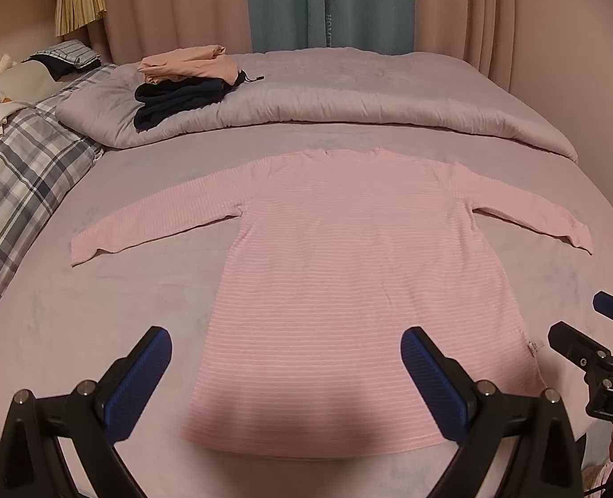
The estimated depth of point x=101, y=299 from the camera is 28.6 cm.
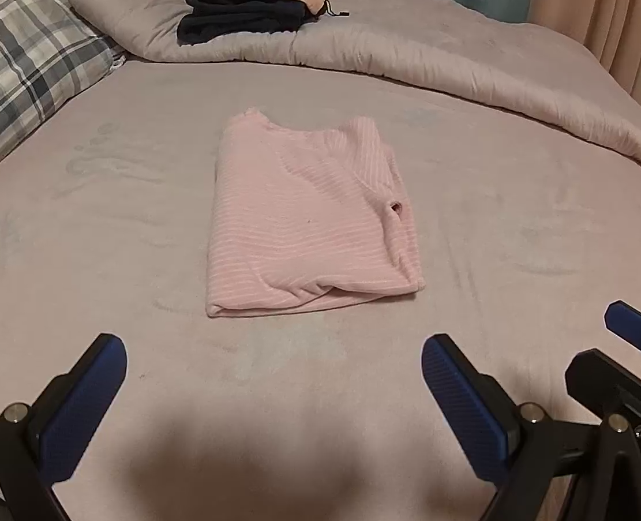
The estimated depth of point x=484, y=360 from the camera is 26.7 cm.
